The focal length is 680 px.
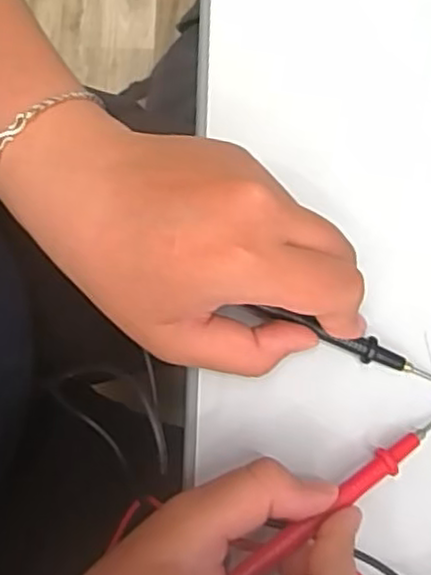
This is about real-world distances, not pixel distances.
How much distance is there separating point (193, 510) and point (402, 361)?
102 mm

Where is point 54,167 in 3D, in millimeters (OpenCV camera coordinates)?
(-58, -44, 244)

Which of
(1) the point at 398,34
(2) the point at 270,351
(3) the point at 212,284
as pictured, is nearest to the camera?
(3) the point at 212,284

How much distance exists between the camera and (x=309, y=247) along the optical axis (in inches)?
9.37

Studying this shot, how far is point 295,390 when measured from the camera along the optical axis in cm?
29.0

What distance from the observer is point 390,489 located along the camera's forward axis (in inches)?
10.98

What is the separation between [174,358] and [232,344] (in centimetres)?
2.2

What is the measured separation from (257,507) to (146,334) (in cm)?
7.2

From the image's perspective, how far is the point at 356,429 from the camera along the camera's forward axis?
28.4cm

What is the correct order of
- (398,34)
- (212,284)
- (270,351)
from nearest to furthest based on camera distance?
(212,284), (270,351), (398,34)

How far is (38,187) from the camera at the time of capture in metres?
0.246

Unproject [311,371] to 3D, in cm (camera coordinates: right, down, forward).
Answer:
(4.1, 3.5, 29.1)

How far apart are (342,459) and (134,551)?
0.294 feet

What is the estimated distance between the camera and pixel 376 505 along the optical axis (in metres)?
0.279

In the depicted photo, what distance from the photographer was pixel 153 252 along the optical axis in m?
0.232

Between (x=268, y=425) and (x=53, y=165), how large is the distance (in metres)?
0.136

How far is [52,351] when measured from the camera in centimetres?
43.1

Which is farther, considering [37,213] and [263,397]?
[263,397]

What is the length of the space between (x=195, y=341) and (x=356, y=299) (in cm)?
6.2

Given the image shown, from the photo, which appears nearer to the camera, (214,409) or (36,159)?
(36,159)

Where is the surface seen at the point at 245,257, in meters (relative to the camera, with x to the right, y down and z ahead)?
(0.010, -0.010, 0.224)

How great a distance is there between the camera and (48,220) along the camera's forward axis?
247 mm

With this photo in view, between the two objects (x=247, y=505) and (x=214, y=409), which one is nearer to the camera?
(x=247, y=505)
